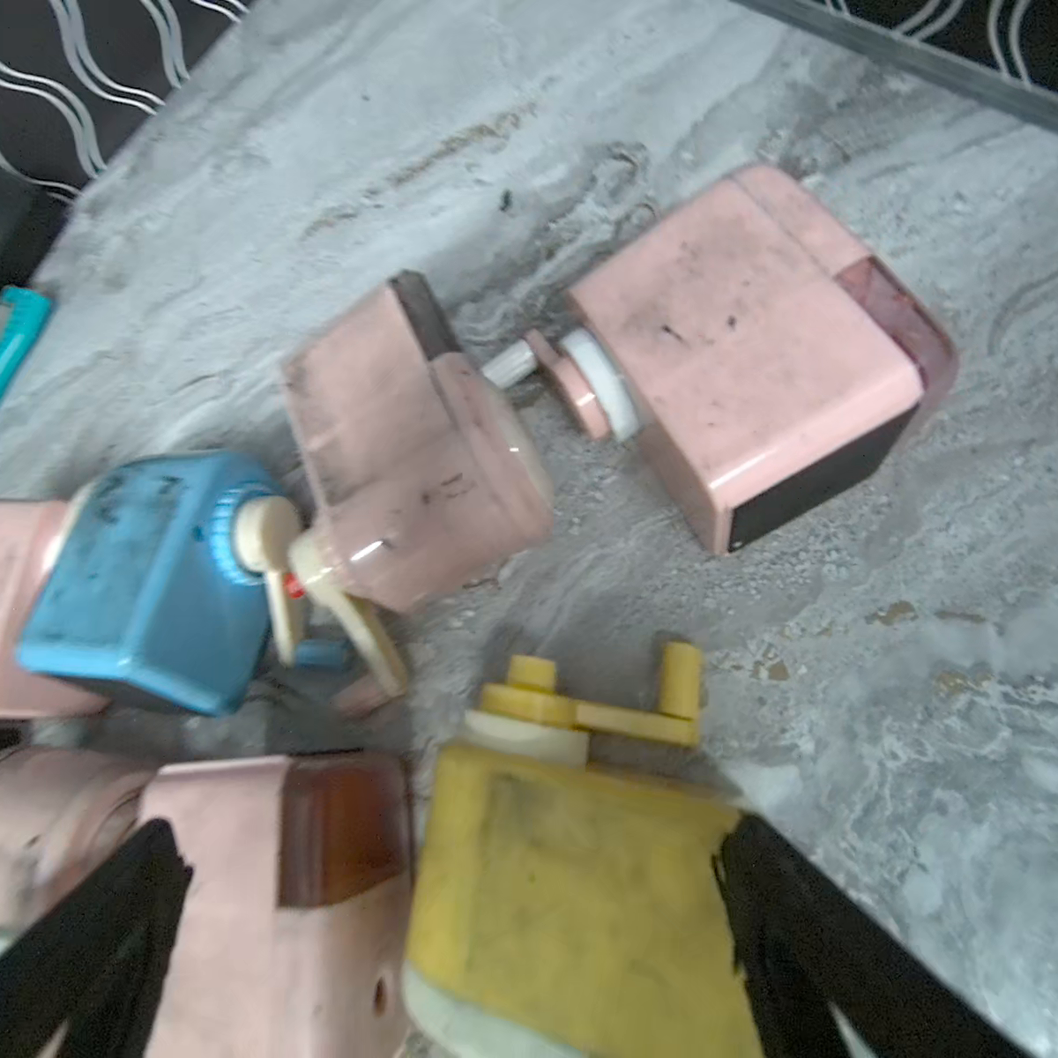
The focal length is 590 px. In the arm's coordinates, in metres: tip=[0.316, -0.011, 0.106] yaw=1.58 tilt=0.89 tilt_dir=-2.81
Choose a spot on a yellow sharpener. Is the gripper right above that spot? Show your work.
Yellow sharpener: at (573, 870)
Going straight down, the gripper lands at: (539, 831)
Gap right in the image ≈ 0.007 m
Gap up in the image ≈ -0.007 m
Image right, in the arm's axes = (cos(yaw), sin(yaw)) = (cos(1.58), sin(1.58)) = (-0.009, 1.000)
Image up, in the arm's axes = (-sin(yaw), cos(yaw)) = (-1.000, -0.009)
Move = gap right × image right + gap up × image up = 0.007 × (-0.009, 1.000) + (-0.007) × (-1.000, -0.009) = (0.007, 0.007) m
Target = tip + move = (0.316, -0.011) + (0.007, 0.007) = (0.323, -0.004) m
Distance to move = √(0.007² + 0.007²) = 0.010 m
Lined up (within 0.02 m)? 0.010 < 0.02, so yes
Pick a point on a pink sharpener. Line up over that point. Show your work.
Pink sharpener: at (278, 914)
Going straight down, the gripper lands at: (539, 831)
Gap right in the image ≈ -0.065 m
Gap up in the image ≈ -0.020 m
Image right, in the arm's axes = (cos(yaw), sin(yaw)) = (cos(1.58), sin(1.58)) = (-0.009, 1.000)
Image up, in the arm's axes = (-sin(yaw), cos(yaw)) = (-1.000, -0.009)
Move = gap right × image right + gap up × image up = -0.065 × (-0.009, 1.000) + (-0.020) × (-1.000, -0.009) = (0.021, -0.065) m
Target = tip + move = (0.316, -0.011) + (0.021, -0.065) = (0.337, -0.076) m
Distance to move = √(0.021² + (-0.065)²) = 0.068 m
Already lined up (within 0.02 m)? 0.068 ≥ 0.02, so no
